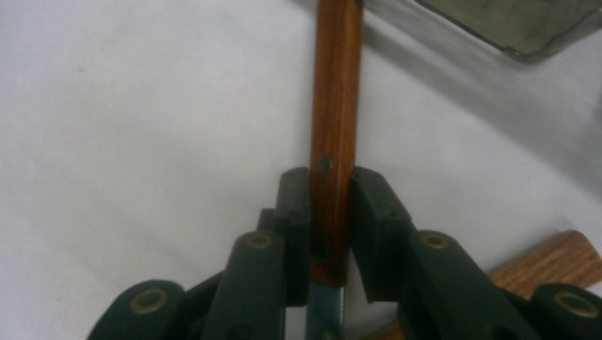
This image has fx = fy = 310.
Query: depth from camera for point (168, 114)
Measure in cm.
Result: It's about 11.9 cm away.
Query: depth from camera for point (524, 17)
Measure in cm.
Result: It's about 9.0 cm away.
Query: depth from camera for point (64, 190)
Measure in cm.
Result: It's about 12.0 cm away.
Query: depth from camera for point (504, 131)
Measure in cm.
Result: It's about 11.0 cm away.
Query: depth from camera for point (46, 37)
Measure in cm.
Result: It's about 12.4 cm away.
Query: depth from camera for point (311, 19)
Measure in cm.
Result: It's about 11.7 cm away.
